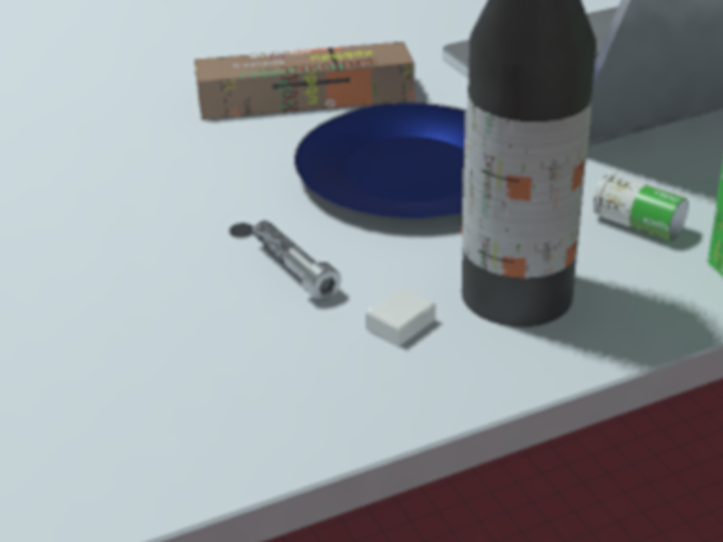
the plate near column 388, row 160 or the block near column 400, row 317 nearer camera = the block
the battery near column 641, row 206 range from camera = 87.8 centimetres
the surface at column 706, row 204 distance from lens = 92.8 centimetres
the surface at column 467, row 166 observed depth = 77.1 centimetres
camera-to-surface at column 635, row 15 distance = 88.5 centimetres
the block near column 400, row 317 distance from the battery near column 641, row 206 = 20.9 centimetres
